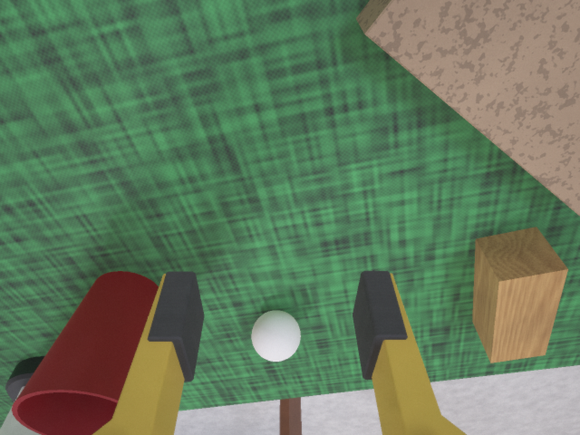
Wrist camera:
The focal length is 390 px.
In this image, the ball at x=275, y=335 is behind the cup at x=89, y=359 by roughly 6.9 centimeters.
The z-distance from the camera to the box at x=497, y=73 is 18.0 centimeters.
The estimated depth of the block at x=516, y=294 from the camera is 26.4 centimeters.
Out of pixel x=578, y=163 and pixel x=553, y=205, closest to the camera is pixel x=578, y=163.
